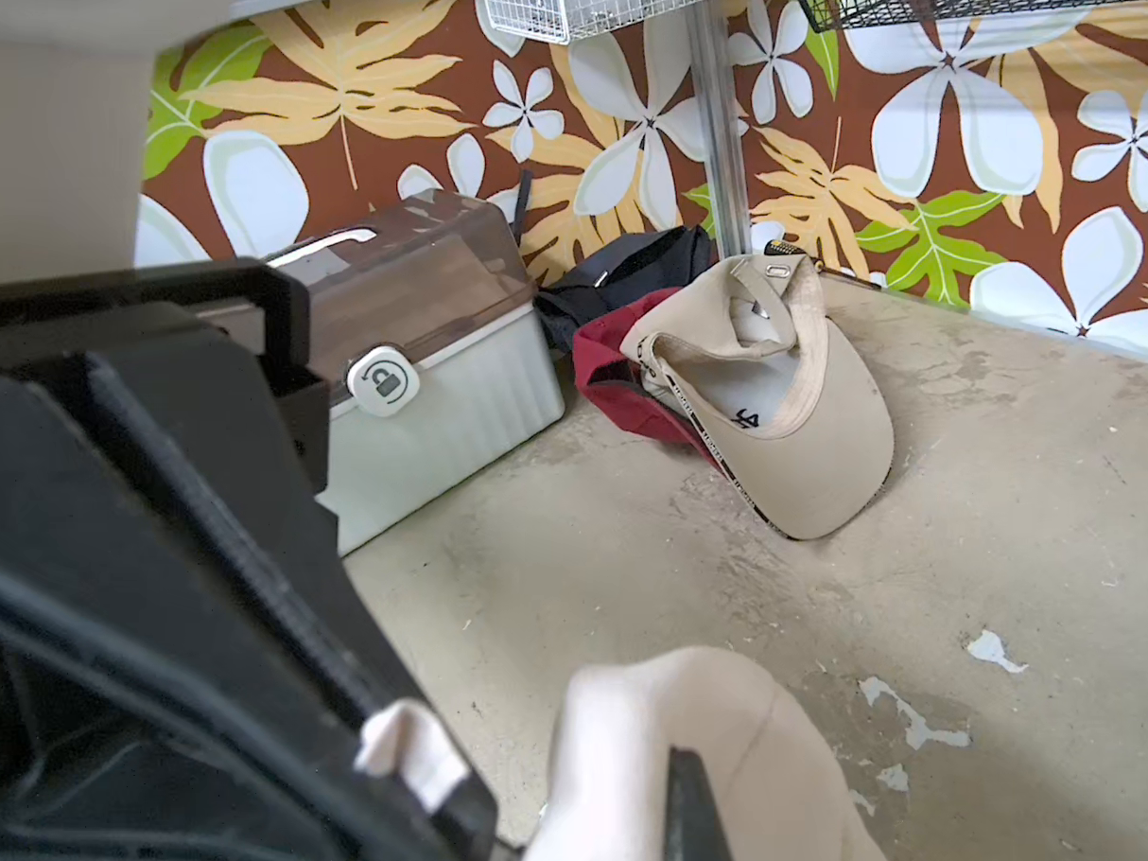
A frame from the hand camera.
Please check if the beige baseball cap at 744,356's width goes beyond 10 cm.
Yes.
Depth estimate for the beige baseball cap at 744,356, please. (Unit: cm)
50.6
